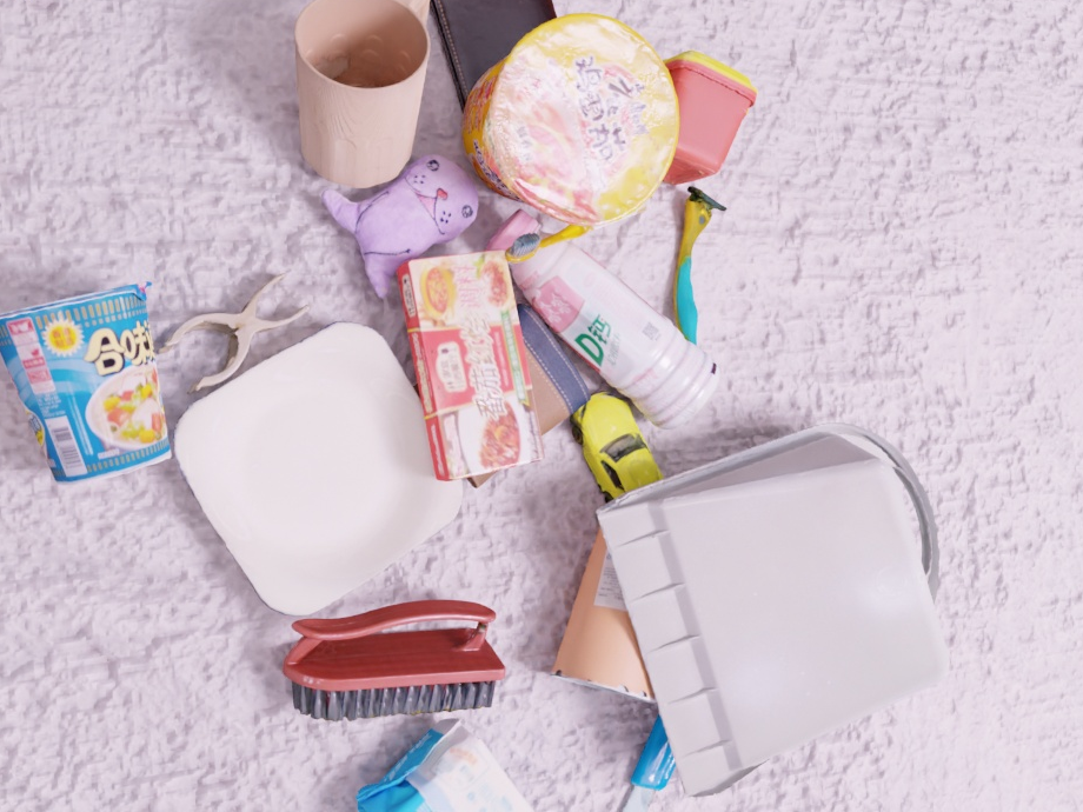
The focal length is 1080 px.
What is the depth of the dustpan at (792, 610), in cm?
81.0
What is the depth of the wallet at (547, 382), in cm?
78.8
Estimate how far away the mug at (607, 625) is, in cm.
79.2
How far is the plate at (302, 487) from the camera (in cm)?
73.3
